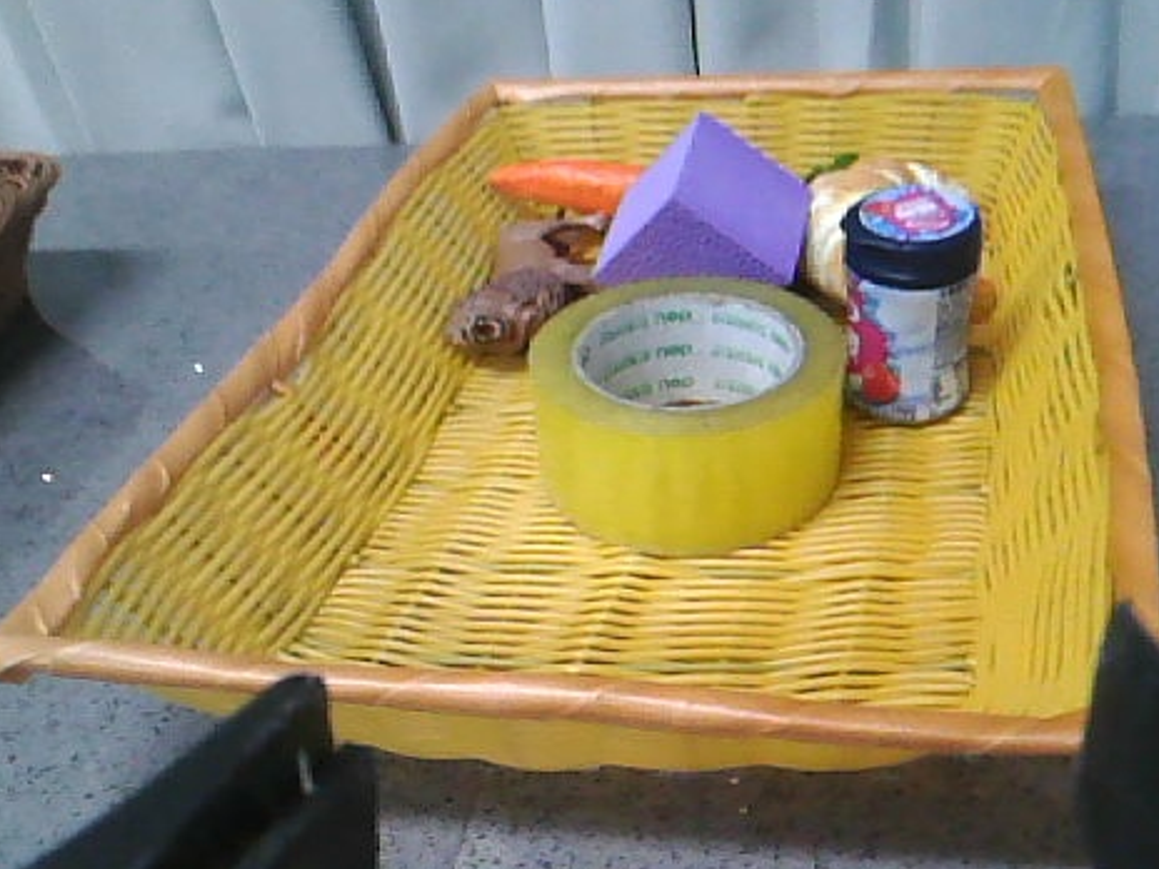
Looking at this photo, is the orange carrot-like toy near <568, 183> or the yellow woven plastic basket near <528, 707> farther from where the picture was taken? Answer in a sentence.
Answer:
Between the orange carrot-like toy near <568, 183> and the yellow woven plastic basket near <528, 707>, the greater distance from the camera belongs to the orange carrot-like toy.
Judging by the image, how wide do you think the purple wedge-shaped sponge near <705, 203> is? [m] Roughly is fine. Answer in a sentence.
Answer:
Measured across, the purple wedge-shaped sponge near <705, 203> comes to 0.08 m.
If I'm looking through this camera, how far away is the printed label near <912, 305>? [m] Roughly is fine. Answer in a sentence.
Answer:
The printed label near <912, 305> has a depth from the camera of 0.43 m.
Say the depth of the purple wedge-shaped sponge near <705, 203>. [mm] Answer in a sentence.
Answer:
The distance from the camera to the purple wedge-shaped sponge near <705, 203> is 473 mm.
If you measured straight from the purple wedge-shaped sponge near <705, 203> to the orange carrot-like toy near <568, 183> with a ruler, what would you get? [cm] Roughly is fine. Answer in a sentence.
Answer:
The distance separating the purple wedge-shaped sponge near <705, 203> and the orange carrot-like toy near <568, 183> is roughly 11 cm.
